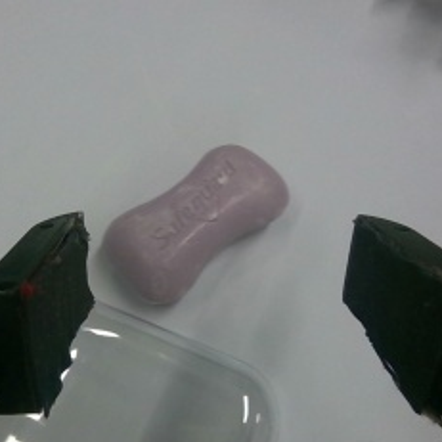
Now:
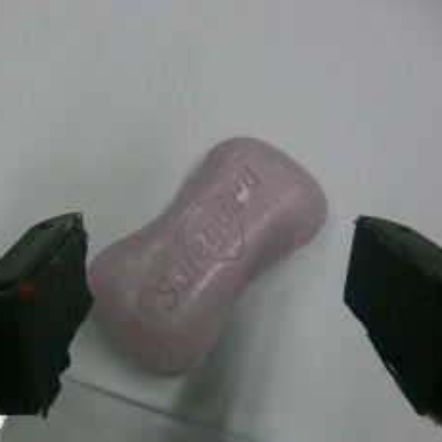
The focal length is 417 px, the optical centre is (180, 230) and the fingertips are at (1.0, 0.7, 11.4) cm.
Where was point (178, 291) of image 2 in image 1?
[169, 238]
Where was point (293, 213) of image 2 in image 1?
[259, 194]
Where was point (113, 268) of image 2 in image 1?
[125, 222]
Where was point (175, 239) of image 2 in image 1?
[170, 205]
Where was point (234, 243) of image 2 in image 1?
[212, 210]
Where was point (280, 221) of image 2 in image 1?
[248, 199]
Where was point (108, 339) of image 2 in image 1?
[113, 269]
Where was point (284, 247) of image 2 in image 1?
[251, 218]
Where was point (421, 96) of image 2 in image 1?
[381, 125]
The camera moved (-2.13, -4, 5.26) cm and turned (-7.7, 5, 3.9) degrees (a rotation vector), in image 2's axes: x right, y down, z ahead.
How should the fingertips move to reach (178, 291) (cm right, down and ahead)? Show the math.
Same point in image 1: (169, 238)
Lens distortion: small
Corrected for the turn = (169, 238) rotated by (7.7, -5, -3.9) degrees = (131, 184)
Parallax in y = 184 - 291 = -107 px
Pixels from centre = 184 - 230 = -46 px
Depth = (focal length · move down - pixels from centre · move ahead) / parallax = (417 · (-4) - (-46) · 5.26) / (-107) = (-1668 - (-241.96)) / (-107) = -1426.04 / (-107) = 13.3 cm
Right of the camera = (x - centre x) · depth / focal length = (178 - 180) · 13.3 / 417 = -0.1 cm
Down from the camera = (y - centre y) · depth / focal length = (291 - 230) · 13.3 / 417 = 1.9 cm
Offset = (right, down, depth) - fingertips = (-0.1, 1.9, 13.3) - (1.0, 0.7, 11.4) = (-1.1, 1.2, 1.9) cm
Between the fingers? no
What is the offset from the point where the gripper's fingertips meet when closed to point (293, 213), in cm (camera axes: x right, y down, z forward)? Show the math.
Same point in image 1: (259, 194)
Lens distortion: small
Corrected for the turn = (259, 194) rotated by (7.7, -5, -3.9) degrees = (219, 133)
Parallax in y = 133 - 213 = -80 px
Pixels from centre = 133 - 230 = -97 px
Depth = (focal length · move down - pixels from centre · move ahead) / parallax = (417 · (-4) - (-97) · 5.26) / (-80) = (-1668 - (-510.22)) / (-80) = -1157.78 / (-80) = 14.5 cm
Right of the camera = (x - centre x) · depth / focal length = (293 - 180) · 14.5 / 417 = 3.9 cm
Down from the camera = (y - centre y) · depth / focal length = (213 - 230) · 14.5 / 417 = -0.6 cm
Offset = (right, down, depth) - fingertips = (3.9, -0.6, 14.5) - (1.0, 0.7, 11.4) = (2.9, -1.3, 3.1) cm
Between the fingers? no
